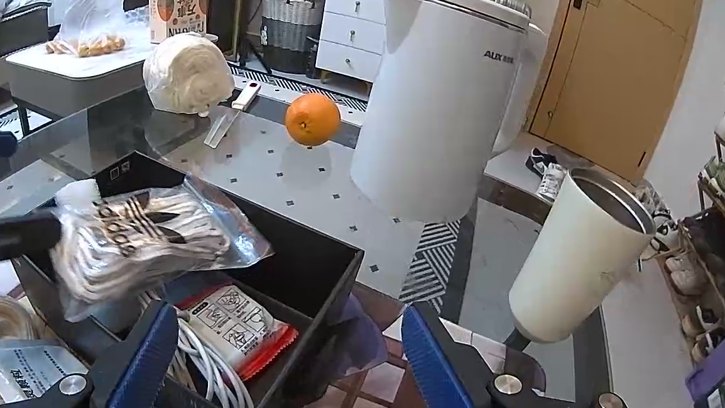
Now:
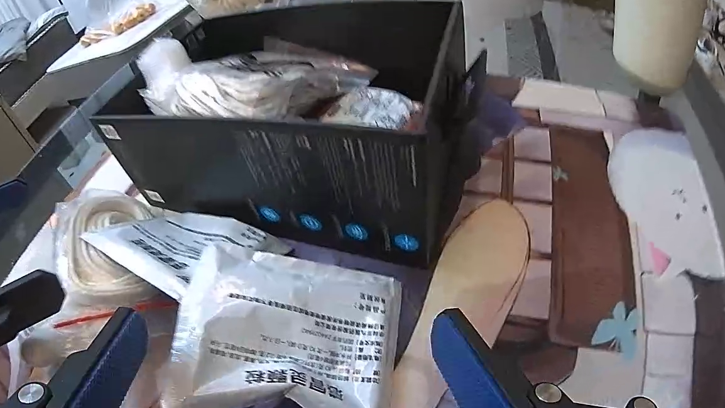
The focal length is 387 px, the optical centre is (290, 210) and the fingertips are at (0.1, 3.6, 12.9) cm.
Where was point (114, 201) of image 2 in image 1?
[7, 307]
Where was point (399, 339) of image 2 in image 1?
out of view
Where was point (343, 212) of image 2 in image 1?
out of view
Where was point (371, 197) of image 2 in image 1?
out of view
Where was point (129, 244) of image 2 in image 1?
[8, 374]
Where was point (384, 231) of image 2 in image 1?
out of view
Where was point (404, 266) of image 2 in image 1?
out of view
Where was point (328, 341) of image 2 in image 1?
out of view
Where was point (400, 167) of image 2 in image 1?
out of view
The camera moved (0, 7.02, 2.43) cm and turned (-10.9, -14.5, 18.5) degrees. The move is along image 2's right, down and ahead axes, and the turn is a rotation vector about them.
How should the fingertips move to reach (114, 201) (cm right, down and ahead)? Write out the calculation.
Same point in image 1: (7, 307)
Lens distortion: too large to triangulate
Depth by eye ≈ 20.5 cm
Right of the camera ≈ -10.1 cm
Down from the camera ≈ -0.5 cm
Offset = (right, down, depth) - fingertips = (-10.1, -0.5, 20.5) - (0.1, 3.6, 12.9) = (-10.2, -4.1, 7.6) cm
Between the fingers? no
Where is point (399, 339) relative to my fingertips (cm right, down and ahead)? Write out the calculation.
Same point in image 1: out of view, so can't triangulate
Depth by eye ≈ 14.0 cm
Right of the camera ≈ 4.2 cm
Down from the camera ≈ 5.0 cm
Offset = (right, down, depth) - fingertips = (4.2, 5.0, 14.0) - (0.1, 3.6, 12.9) = (4.1, 1.4, 1.1) cm
Between the fingers? maybe
